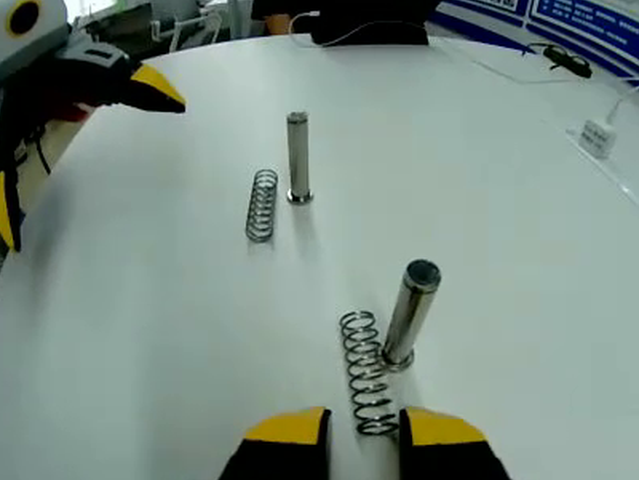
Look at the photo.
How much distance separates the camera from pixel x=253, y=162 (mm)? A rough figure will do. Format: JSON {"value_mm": 244}
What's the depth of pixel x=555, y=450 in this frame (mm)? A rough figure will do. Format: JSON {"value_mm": 96}
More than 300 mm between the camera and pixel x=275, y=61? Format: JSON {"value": true}
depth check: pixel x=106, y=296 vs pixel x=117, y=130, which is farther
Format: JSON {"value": "pixel x=117, y=130"}
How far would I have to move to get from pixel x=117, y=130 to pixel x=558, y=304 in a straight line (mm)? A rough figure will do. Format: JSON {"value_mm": 420}
